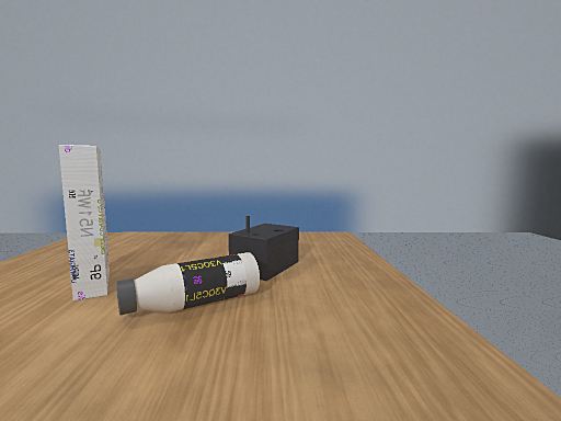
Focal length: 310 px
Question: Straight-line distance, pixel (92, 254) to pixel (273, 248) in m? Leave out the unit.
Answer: 0.20

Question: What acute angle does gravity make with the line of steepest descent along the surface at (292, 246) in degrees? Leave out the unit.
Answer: 0

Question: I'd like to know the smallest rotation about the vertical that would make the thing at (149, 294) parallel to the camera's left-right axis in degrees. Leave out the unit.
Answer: 32

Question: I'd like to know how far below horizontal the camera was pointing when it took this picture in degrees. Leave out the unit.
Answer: 8

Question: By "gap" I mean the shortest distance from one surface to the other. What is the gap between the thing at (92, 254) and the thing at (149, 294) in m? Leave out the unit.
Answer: 0.05

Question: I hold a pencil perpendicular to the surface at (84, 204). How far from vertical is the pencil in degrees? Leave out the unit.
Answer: 90

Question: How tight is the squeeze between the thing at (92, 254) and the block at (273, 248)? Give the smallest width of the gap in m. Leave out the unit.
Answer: 0.14

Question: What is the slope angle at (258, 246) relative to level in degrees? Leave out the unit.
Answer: 90

